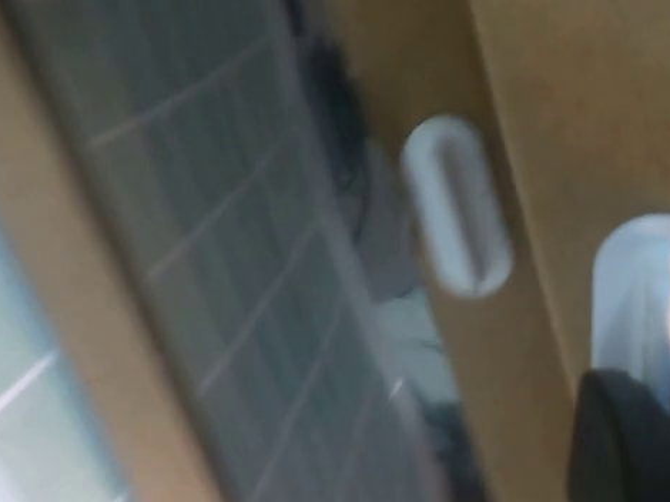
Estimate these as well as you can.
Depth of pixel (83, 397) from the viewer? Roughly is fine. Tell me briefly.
244 mm or so.
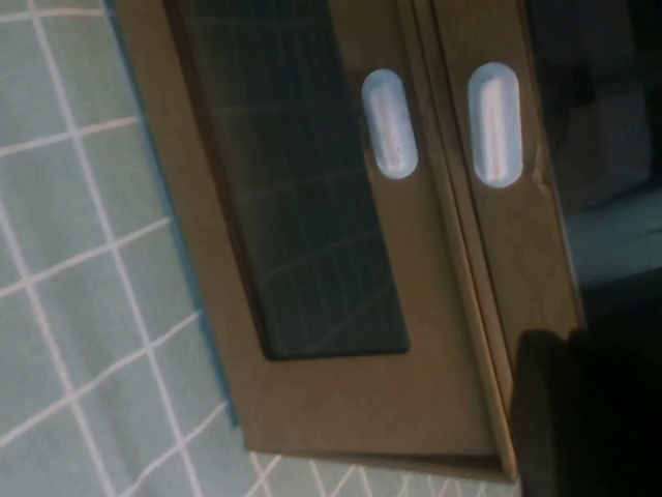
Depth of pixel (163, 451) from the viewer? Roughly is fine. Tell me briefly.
289 mm or so.
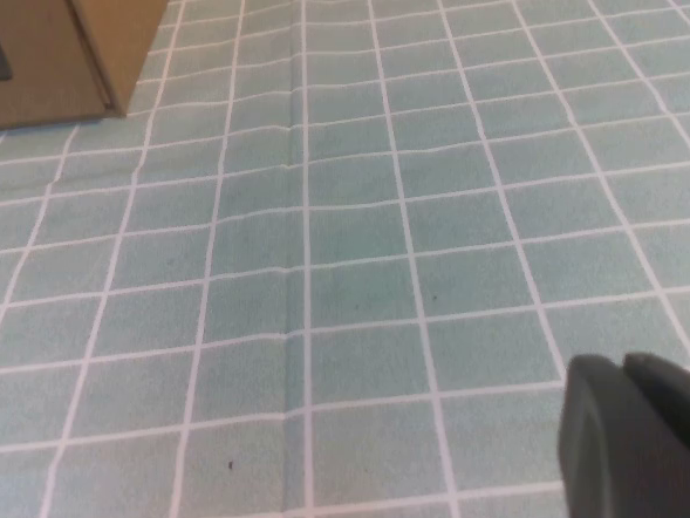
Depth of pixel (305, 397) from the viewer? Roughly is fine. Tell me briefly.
274 mm or so.
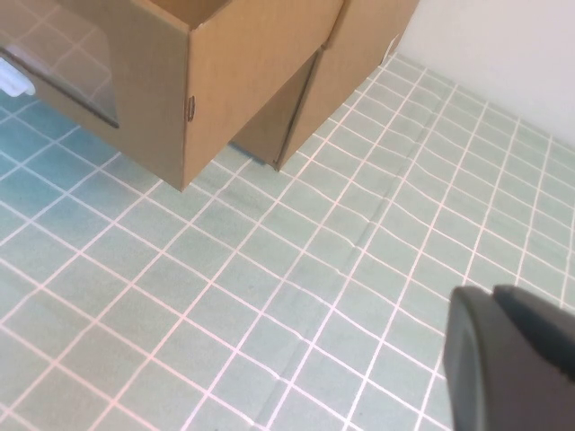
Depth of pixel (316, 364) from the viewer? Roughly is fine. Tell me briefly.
419 mm or so.
